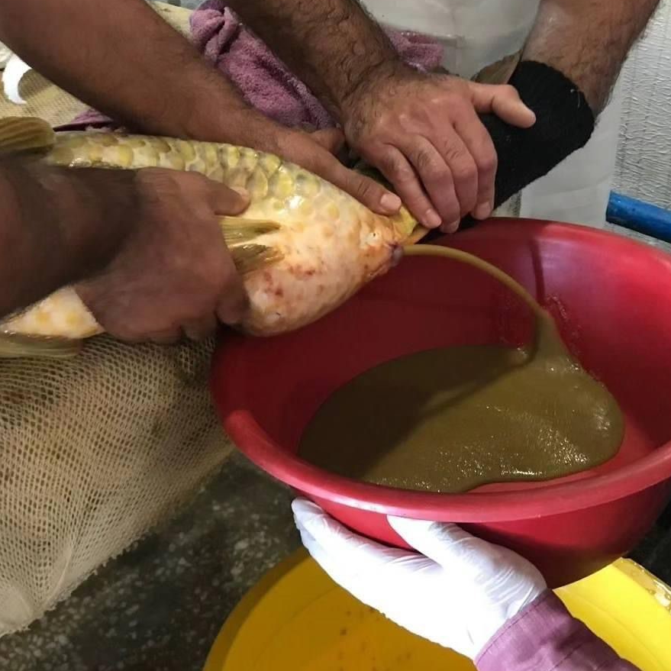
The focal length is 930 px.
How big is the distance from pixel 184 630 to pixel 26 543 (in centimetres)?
59

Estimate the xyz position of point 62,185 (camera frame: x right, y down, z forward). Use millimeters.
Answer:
(-152, -84, 518)

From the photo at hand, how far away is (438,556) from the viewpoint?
2.01 feet

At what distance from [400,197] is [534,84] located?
0.63ft

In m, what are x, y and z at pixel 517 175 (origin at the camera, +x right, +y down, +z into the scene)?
(0.16, -0.14, 0.80)

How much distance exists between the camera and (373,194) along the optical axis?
2.32 feet

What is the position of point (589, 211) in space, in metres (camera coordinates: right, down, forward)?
(0.33, -0.16, 1.20)

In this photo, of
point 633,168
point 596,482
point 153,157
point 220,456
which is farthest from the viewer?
point 633,168

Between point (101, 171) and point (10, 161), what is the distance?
0.27 ft

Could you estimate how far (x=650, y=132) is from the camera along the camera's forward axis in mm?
1350

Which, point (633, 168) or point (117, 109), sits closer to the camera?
point (117, 109)

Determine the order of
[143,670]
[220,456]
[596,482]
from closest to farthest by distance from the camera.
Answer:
1. [596,482]
2. [220,456]
3. [143,670]

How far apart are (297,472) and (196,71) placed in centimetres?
38

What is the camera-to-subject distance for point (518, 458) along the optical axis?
2.26 feet

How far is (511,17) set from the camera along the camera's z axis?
1.08 meters

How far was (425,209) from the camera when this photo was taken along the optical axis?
2.36 ft

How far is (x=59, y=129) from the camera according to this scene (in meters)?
0.78

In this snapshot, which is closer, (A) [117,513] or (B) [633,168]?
(A) [117,513]

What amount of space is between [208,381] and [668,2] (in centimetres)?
89

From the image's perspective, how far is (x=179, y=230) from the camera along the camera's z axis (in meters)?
0.59

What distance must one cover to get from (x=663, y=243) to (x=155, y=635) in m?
0.91

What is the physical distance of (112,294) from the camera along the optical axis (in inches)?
23.6
